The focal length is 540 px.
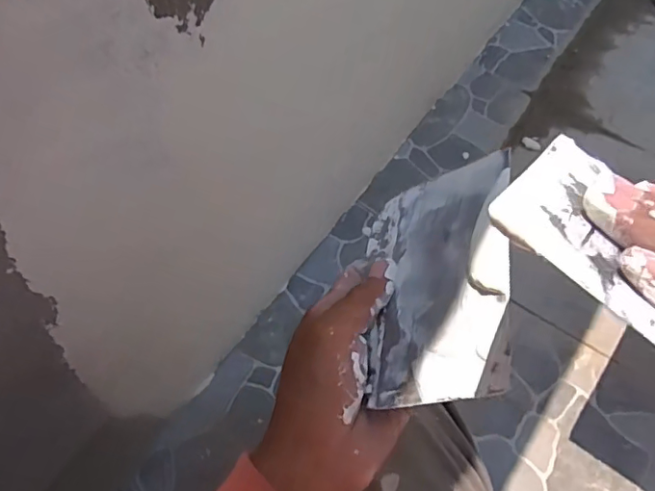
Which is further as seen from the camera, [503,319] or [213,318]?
[213,318]

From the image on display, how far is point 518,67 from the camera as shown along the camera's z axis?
1001 mm

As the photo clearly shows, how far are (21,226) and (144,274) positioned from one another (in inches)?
9.76

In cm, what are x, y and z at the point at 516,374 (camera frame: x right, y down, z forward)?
(25.5, 17.4, 72.9)

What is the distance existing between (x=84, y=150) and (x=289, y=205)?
0.404m

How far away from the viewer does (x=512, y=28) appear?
3.409ft

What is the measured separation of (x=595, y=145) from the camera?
930 millimetres

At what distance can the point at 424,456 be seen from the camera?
1.411 ft

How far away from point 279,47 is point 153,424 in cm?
48.4

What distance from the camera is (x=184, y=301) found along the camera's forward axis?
0.636 metres

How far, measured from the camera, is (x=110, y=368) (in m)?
0.588

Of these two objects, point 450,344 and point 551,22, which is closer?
point 450,344

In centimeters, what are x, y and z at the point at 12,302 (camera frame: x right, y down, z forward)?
(-21.0, 3.8, 36.0)

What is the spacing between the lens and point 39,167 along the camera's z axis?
32.3 centimetres

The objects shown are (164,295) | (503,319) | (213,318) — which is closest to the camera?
(503,319)

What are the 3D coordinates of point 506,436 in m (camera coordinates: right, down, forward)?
(0.229, 0.245, 0.696)

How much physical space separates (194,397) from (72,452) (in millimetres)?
185

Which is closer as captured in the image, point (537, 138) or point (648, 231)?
point (648, 231)

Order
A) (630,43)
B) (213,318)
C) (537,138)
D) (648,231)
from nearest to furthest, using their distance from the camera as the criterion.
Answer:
(648,231) → (213,318) → (537,138) → (630,43)

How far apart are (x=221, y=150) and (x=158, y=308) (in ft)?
0.639

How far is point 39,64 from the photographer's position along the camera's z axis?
11.41 inches

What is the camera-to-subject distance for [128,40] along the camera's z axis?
0.333m

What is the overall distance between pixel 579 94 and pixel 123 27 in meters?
0.883
